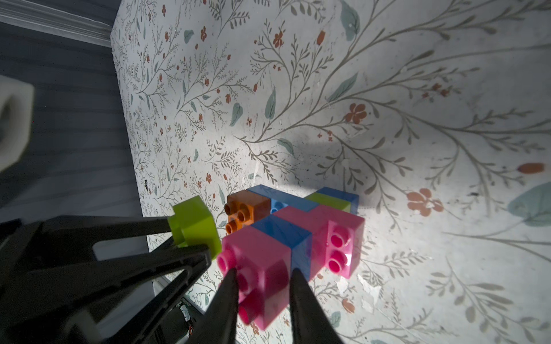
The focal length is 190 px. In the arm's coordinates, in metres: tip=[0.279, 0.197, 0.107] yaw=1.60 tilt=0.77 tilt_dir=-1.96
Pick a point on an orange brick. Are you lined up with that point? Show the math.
Orange brick: pixel (247, 207)
Going straight down, the gripper lands at: (268, 278)
Error right in the picture ≈ -0.048 m
Error up in the picture ≈ 0.014 m
Picture right, in the arm's axes = (cos(yaw), sin(yaw)) = (cos(1.60), sin(1.60)) = (-0.029, 1.000)
Picture up, in the arm's axes = (-sin(yaw), cos(yaw)) = (-1.000, -0.029)
Move = error right · picture right + error up · picture up = -0.048 · (-0.029, 1.000) + 0.014 · (-1.000, -0.029) = (-0.013, -0.048) m
New position = tip + move = (0.279, 0.197) + (-0.013, -0.048) = (0.266, 0.149) m
Length of the move = √((-0.013)² + (-0.048)²) = 0.050 m
Lined up (within 0.02 m)? 0.050 ≥ 0.02, so no
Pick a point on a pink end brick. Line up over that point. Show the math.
Pink end brick: pixel (253, 252)
Going straight down, the gripper lands at: (268, 278)
Error right in the picture ≈ -0.004 m
Error up in the picture ≈ 0.015 m
Picture right, in the arm's axes = (cos(yaw), sin(yaw)) = (cos(1.60), sin(1.60)) = (-0.029, 1.000)
Picture up, in the arm's axes = (-sin(yaw), cos(yaw)) = (-1.000, -0.029)
Move = error right · picture right + error up · picture up = -0.004 · (-0.029, 1.000) + 0.015 · (-1.000, -0.029) = (-0.015, -0.004) m
New position = tip + move = (0.279, 0.197) + (-0.015, -0.004) = (0.264, 0.193) m
Length of the move = √((-0.015)² + (-0.004)²) = 0.016 m
Lined up before the move (within 0.02 m)? 0.016 < 0.02, so yes
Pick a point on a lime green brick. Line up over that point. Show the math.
Lime green brick: pixel (192, 225)
Going straight down, the gripper lands at: (268, 278)
Error right in the picture ≈ -0.049 m
Error up in the picture ≈ 0.015 m
Picture right, in the arm's axes = (cos(yaw), sin(yaw)) = (cos(1.60), sin(1.60)) = (-0.029, 1.000)
Picture up, in the arm's axes = (-sin(yaw), cos(yaw)) = (-1.000, -0.029)
Move = error right · picture right + error up · picture up = -0.049 · (-0.029, 1.000) + 0.015 · (-1.000, -0.029) = (-0.014, -0.049) m
New position = tip + move = (0.279, 0.197) + (-0.014, -0.049) = (0.265, 0.148) m
Length of the move = √((-0.014)² + (-0.049)²) = 0.051 m
Lined up before the move (within 0.02 m)? 0.051 ≥ 0.02, so no
